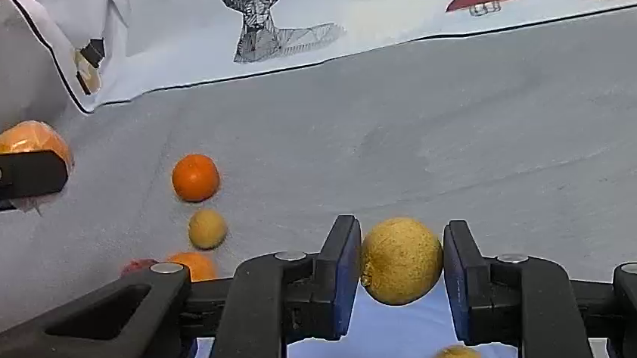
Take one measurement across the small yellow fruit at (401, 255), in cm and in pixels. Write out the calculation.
Actual size ~ 2.1 cm
Endpoints: (401, 218), (401, 304)
Apparent size = 304 - 218 = 86 px
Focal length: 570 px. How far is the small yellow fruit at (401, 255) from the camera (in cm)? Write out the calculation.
Depth = focal length * actual size / apparent size = 570 * 2.1 / 86 = 13.9 cm
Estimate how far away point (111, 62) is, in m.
0.629
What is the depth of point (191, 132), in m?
0.497
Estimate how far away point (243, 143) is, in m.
0.470
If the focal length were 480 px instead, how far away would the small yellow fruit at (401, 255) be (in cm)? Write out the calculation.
Depth = focal length * actual size / apparent size = 480 * 2.1 / 86 = 11.7 cm
